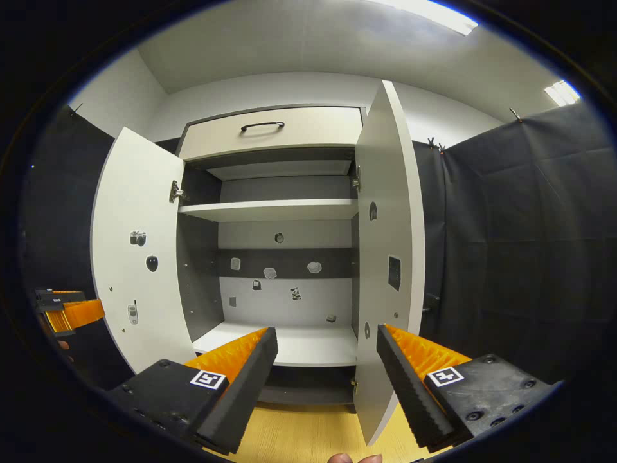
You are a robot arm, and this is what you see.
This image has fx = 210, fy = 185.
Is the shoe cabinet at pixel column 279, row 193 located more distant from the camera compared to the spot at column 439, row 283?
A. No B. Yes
A.
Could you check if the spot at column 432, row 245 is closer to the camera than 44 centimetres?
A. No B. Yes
A.
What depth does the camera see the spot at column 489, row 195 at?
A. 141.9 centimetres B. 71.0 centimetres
B.
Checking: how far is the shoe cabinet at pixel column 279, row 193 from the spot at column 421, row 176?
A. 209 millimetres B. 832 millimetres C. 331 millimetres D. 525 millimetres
B.
